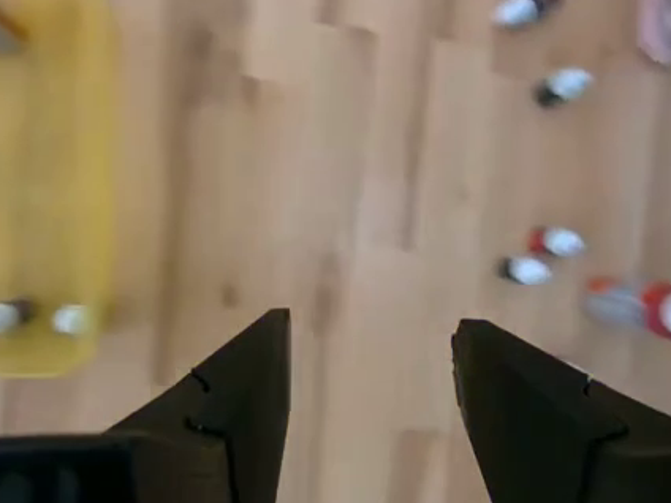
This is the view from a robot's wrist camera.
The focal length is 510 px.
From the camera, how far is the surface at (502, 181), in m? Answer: 0.378 m.
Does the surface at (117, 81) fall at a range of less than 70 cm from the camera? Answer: Yep.
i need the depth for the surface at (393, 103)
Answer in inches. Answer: 14.5 in.
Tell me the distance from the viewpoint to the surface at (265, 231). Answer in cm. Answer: 36.1 cm.
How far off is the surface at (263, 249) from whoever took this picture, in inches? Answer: 14.2 in.
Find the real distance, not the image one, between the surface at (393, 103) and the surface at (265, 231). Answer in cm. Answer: 13.0 cm.
